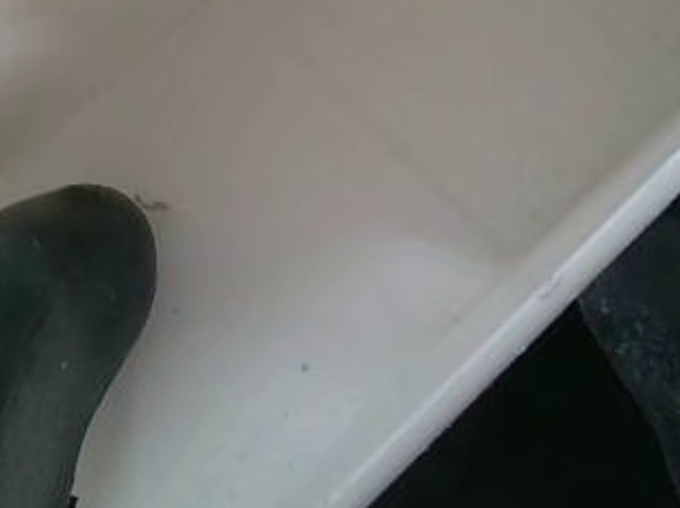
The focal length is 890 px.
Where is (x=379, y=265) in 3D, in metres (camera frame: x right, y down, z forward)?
(0.005, 0.001, 0.108)

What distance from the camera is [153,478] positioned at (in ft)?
0.305

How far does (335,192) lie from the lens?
113mm

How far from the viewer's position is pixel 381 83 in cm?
11.8

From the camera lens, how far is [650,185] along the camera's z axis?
0.082 metres

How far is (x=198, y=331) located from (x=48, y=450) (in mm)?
36

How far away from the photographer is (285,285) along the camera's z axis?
109mm

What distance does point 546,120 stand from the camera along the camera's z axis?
0.360ft

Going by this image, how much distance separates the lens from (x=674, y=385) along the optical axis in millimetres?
81

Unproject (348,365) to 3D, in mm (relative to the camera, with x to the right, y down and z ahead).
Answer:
(1, 13, 102)

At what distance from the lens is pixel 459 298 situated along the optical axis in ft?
0.326

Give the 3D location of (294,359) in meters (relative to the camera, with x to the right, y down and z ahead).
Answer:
(-0.006, 0.012, 0.105)

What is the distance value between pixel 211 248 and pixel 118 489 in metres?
0.032

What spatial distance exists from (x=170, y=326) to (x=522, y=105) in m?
0.052

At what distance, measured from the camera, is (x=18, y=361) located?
6.4 centimetres
